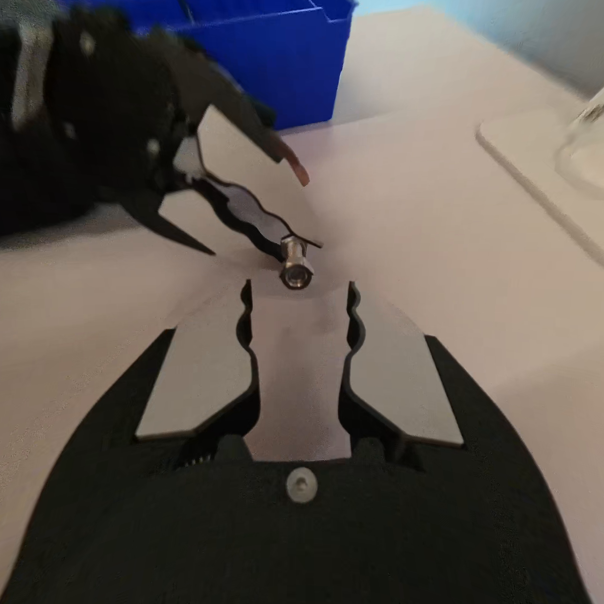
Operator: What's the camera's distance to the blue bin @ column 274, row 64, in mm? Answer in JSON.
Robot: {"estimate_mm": 250}
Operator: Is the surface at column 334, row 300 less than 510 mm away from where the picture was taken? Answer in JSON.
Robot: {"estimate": true}
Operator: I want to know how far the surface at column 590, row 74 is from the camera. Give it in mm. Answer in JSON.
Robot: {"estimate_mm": 350}
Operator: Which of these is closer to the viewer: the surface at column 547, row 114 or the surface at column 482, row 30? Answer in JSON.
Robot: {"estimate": "surface at column 547, row 114"}
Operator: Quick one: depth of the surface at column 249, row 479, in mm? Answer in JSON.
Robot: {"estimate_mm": 49}
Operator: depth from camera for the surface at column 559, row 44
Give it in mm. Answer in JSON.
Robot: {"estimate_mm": 368}
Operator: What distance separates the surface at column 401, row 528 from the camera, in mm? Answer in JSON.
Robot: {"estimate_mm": 44}
